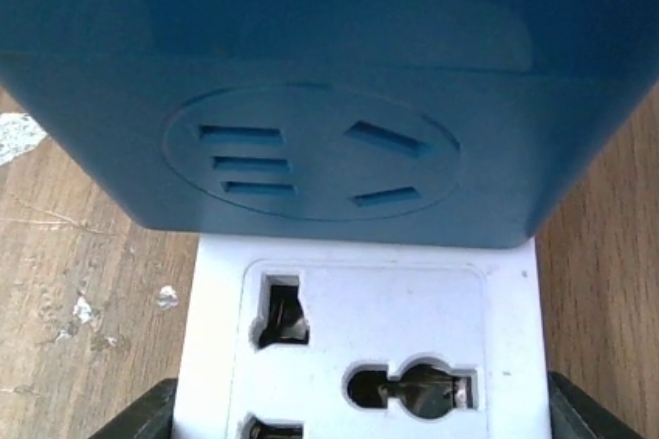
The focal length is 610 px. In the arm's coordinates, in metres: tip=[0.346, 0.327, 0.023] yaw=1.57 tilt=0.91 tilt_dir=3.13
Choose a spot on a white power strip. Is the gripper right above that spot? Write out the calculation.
White power strip: at (362, 405)
Going straight down, the gripper lands at: (359, 411)
Gap right in the image ≈ 0.001 m
Gap up in the image ≈ -0.002 m
Image right, in the arm's axes = (cos(yaw), sin(yaw)) = (cos(1.57), sin(1.57)) = (0.001, 1.000)
Image up, in the arm's axes = (-sin(yaw), cos(yaw)) = (-1.000, 0.001)
Move = gap right × image right + gap up × image up = 0.001 × (0.001, 1.000) + (-0.002) × (-1.000, 0.001) = (0.002, 0.001) m
New position = tip + move = (0.346, 0.327) + (0.002, 0.001) = (0.348, 0.328) m
Distance to move = √(0.002² + 0.001²) = 0.002 m
Lined up (within 0.02 m)? 0.002 < 0.02, so yes
